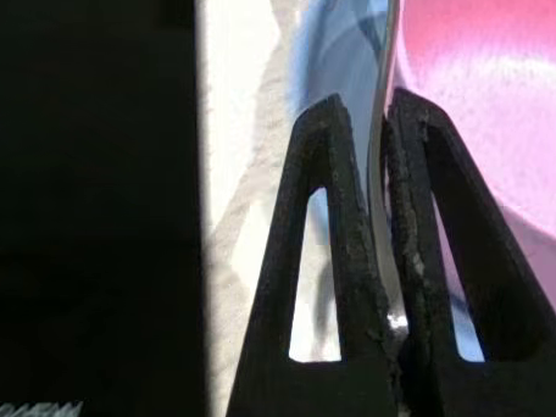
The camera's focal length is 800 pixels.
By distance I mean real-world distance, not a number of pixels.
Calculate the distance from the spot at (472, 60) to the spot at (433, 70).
approx. 13 mm

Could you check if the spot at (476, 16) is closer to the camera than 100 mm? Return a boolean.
false

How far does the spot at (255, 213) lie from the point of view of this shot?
approx. 212 mm

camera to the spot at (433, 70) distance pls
approx. 225 mm

